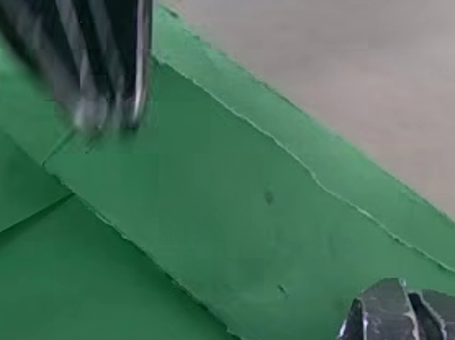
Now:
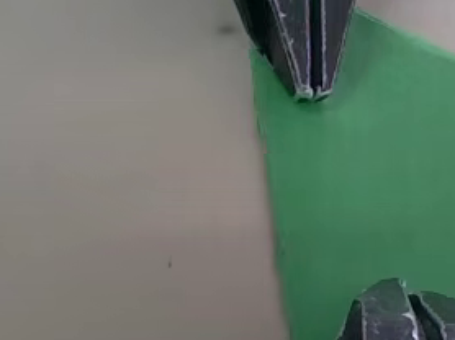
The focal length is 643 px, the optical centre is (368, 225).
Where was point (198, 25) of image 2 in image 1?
out of view
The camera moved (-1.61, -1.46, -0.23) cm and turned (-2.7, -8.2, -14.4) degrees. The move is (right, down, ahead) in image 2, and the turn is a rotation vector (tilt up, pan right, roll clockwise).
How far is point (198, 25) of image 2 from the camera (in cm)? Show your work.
Same point in image 1: out of view, so can't triangulate
Depth by eye: about 13.2 cm
